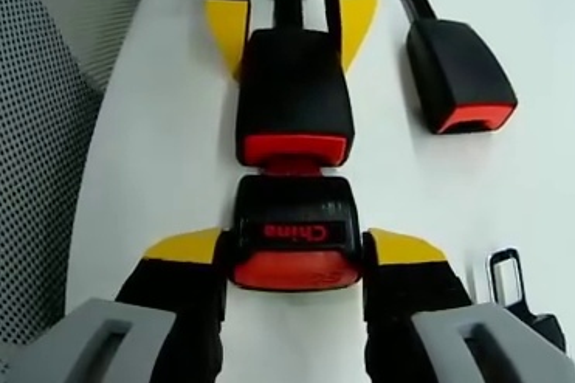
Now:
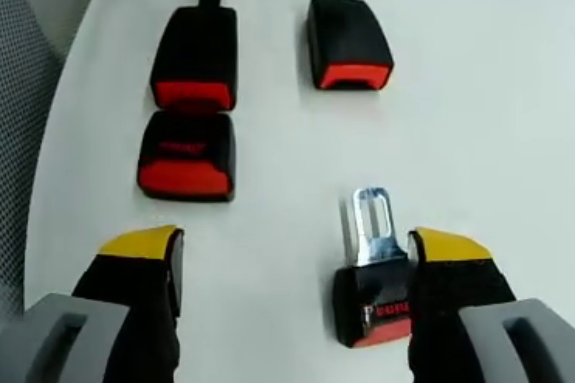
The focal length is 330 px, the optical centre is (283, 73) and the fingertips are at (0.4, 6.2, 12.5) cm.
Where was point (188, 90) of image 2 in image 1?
[289, 146]
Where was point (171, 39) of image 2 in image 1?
[253, 77]
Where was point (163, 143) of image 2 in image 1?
[268, 228]
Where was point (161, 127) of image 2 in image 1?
[260, 203]
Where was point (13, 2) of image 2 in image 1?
[37, 17]
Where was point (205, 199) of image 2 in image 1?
[326, 289]
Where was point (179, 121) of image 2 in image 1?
[285, 194]
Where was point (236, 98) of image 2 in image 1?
[349, 151]
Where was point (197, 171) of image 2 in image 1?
[317, 260]
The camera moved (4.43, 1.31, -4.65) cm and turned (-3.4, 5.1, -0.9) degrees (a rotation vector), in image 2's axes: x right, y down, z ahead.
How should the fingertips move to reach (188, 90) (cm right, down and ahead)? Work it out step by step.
Same point in image 1: (289, 146)
Lens distortion: small
Without the rotation = (289, 146) rotated by (3.4, -5.1, 0.9) degrees = (259, 126)
Disparity in x = 259 - 188 = 71 px
Pixels from centre = 259 - 283 = -24 px
Depth = (focal length · move right - pixels from centre · move ahead) / disparity = (330 · 4.43 - (-24) · (-4.65)) / 71 = (1461.9 - 111.6) / 71 = 1350.3 / 71 = 19.0 cm
Right of the camera = (x - centre x) · depth / focal length = (188 - 283) · 19.0 / 330 = -5.5 cm
Down from the camera = (y - centre y) · depth / focal length = (90 - 73) · 19.0 / 330 = 1.0 cm
From the fingertips = (right, down, depth) - fingertips = (-5.5, 1.0, 19.0) - (0.4, 6.2, 12.5) = (-5.9, -5.2, 6.5) cm
Would closing now pinch that exact spot? no
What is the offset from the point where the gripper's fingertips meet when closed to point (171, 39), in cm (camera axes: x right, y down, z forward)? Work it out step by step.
Same point in image 1: (253, 77)
Lens distortion: too large to triangulate
Depth ≈ 19.4 cm
Right of the camera ≈ -6.9 cm
Down from the camera ≈ -2.1 cm
From the fingertips = (right, down, depth) - fingertips = (-6.9, -2.1, 19.4) - (0.4, 6.2, 12.5) = (-7.3, -8.3, 6.9) cm
Would closing now pinch that exact spot? no
